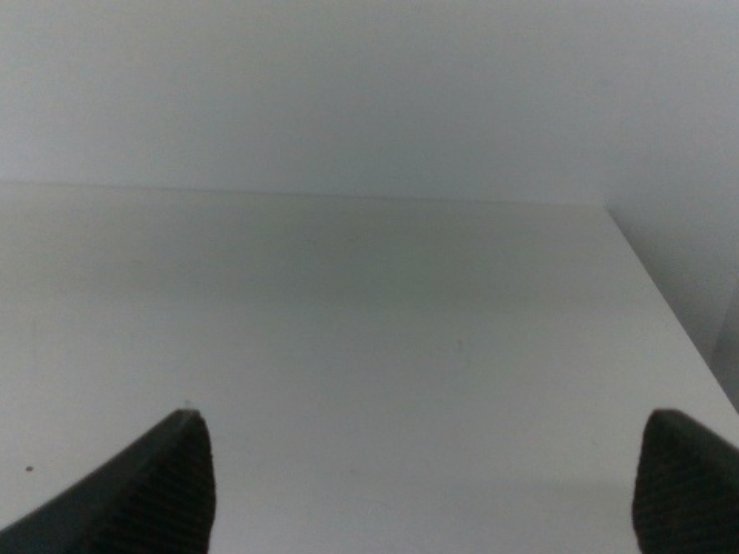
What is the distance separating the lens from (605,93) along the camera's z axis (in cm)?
59.3

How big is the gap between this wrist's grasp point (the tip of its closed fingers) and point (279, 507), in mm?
216

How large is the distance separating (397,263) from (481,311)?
0.295ft

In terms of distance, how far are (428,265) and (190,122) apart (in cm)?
24.8

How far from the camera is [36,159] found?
2.067 ft

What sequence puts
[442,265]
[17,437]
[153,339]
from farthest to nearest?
[442,265]
[153,339]
[17,437]

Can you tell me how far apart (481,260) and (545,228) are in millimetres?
97

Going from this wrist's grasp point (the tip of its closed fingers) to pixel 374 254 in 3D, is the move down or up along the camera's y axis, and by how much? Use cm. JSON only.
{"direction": "up", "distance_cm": 5.0}

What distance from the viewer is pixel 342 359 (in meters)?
0.42

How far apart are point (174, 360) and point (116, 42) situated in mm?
305

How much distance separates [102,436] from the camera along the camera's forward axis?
35.5 centimetres

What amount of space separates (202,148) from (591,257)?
34.8 centimetres

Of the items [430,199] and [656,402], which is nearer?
[656,402]

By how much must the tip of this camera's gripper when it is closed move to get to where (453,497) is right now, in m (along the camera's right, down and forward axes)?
(0.030, 0.071, 0.206)

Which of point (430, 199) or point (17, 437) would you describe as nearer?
point (17, 437)

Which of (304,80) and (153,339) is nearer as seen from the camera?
(153,339)

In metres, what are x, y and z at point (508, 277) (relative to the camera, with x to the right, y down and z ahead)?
(0.105, 0.001, 0.524)

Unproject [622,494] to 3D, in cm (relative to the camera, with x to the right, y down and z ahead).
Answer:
(12.0, 10.3, 32.9)

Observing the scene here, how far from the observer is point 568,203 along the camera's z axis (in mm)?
650

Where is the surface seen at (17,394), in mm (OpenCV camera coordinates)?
(-191, 64, 381)

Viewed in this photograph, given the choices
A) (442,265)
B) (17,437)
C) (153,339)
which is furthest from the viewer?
(442,265)

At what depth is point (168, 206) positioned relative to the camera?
619 mm

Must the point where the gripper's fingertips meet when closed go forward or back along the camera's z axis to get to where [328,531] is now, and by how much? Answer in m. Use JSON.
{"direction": "forward", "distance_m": 0.187}

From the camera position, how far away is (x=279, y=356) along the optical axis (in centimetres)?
42.0

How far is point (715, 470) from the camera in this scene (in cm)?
9.3

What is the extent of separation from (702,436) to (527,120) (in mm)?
534

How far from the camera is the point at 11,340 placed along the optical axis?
0.42 m
